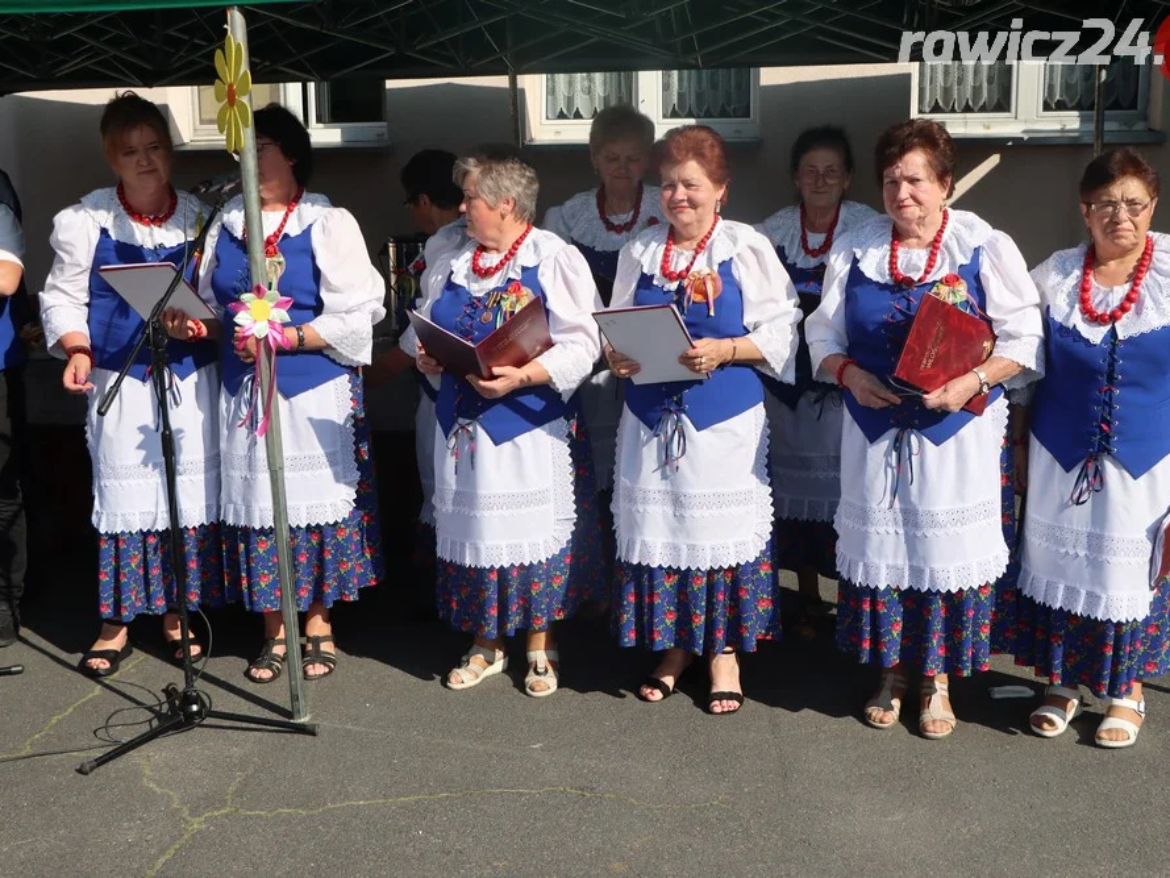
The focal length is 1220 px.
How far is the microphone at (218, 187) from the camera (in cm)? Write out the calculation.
Opposite edges: (189, 190), (240, 181)
Actual span across the line of sight ≈ 16.1 cm
Span in pixels = √((240 - 189)² + (190 - 181)²) = 52 px
Depth = focal length · actual span / span in pixels = 1220 · 16.1 / 52 = 377.7 cm
